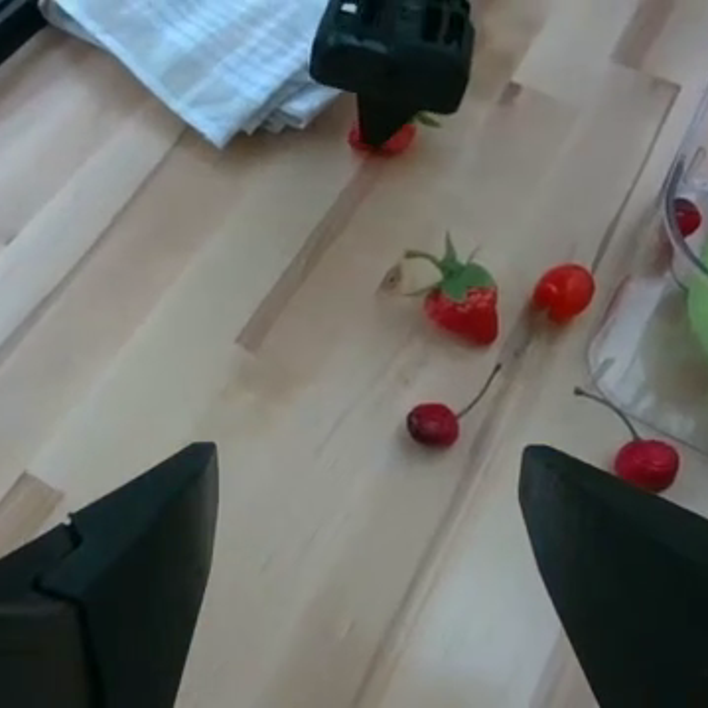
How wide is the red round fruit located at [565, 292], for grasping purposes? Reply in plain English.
roughly 2.5 centimetres
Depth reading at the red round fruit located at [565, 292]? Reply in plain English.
It's roughly 28.5 centimetres from the lens.
